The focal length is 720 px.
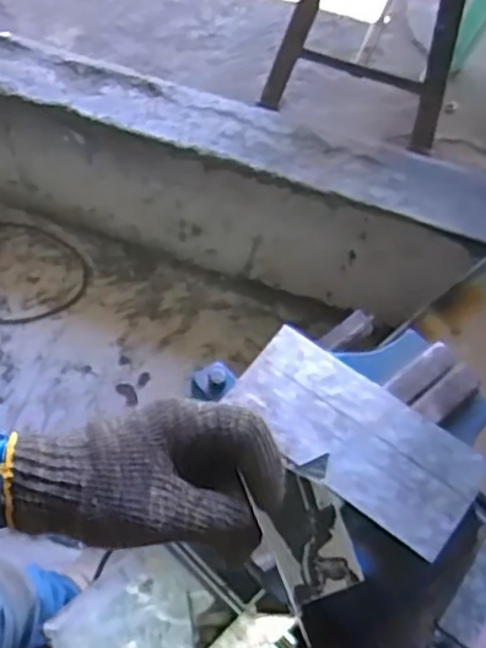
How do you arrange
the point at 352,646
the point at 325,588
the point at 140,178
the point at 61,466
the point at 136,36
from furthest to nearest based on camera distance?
the point at 136,36 > the point at 140,178 > the point at 352,646 > the point at 325,588 > the point at 61,466

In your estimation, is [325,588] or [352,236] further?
[352,236]

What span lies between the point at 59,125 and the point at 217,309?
492mm

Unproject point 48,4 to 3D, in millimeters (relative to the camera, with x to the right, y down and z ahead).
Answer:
(-424, -693, 1540)

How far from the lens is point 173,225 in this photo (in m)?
1.46

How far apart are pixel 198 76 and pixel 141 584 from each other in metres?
1.06

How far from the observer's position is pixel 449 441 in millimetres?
618

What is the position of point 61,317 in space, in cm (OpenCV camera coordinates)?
(-38.9, -1.5, 150.3)

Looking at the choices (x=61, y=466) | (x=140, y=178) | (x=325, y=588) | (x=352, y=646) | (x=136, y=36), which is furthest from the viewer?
(x=136, y=36)

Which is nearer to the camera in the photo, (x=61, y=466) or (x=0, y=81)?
(x=61, y=466)

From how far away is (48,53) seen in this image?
134.1cm

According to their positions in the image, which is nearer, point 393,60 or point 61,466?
point 61,466

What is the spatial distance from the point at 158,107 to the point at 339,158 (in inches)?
13.14

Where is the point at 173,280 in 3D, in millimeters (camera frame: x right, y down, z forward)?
(-152, -93, 1542)

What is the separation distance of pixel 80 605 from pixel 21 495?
45.9 cm

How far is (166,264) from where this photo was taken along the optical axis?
154.6 cm

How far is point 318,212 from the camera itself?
4.233 ft

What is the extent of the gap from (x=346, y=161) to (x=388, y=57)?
0.38m

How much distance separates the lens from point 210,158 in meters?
1.26

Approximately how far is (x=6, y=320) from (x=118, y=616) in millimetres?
860

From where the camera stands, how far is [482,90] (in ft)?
5.01

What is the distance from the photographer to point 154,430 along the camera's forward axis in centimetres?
37.7

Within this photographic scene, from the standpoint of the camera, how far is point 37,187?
1515 mm
